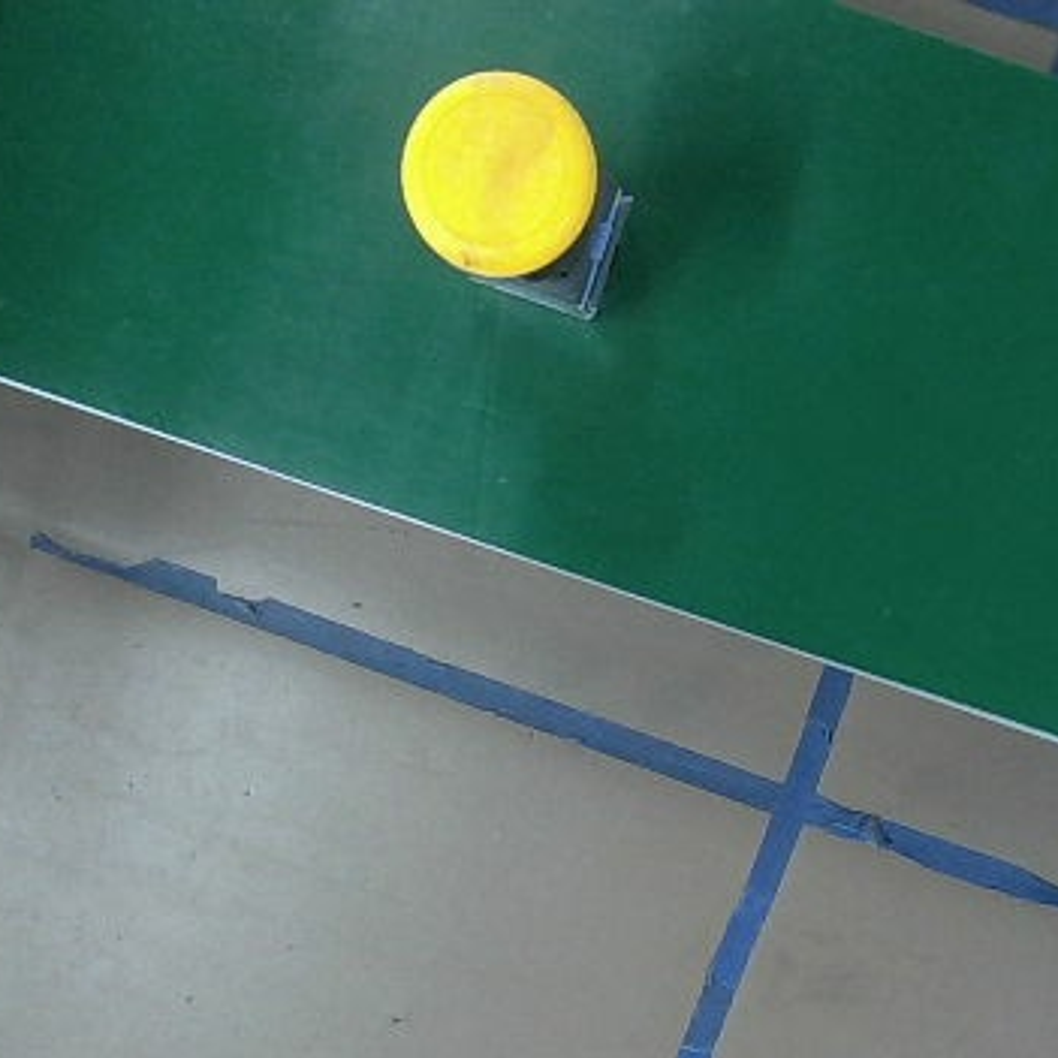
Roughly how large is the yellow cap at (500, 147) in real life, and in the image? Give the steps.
Physical size ≈ 4.0 cm
Endpoints: (500, 73), (500, 275)
Size in the image = 275 − 73 = 202 px
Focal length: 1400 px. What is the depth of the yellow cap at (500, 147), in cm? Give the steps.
Distance = focal length × physical size / size in the image = 1400 × 4.0 / 202 = 27.7 cm
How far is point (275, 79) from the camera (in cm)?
34.6
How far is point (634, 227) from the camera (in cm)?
34.5
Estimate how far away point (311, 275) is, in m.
0.351
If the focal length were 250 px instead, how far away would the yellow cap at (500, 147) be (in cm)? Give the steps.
Distance = focal length × physical size / size in the image = 250 × 4.0 / 202 = 5.0 cm
